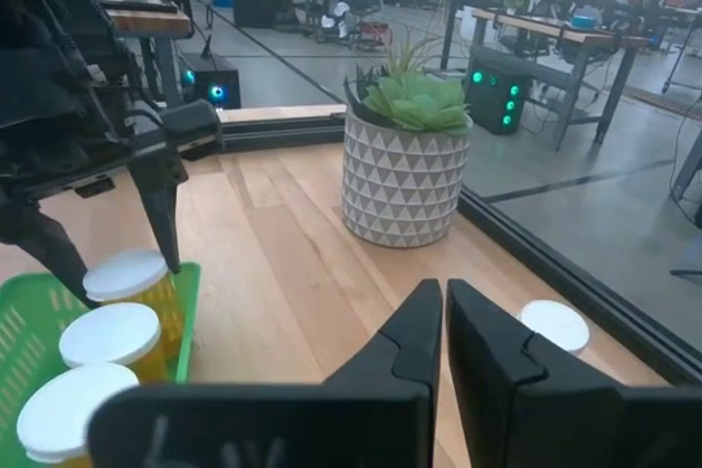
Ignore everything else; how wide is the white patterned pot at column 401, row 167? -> about 122 millimeters
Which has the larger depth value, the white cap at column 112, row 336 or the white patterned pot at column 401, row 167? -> the white patterned pot
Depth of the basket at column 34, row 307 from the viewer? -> about 268 millimeters
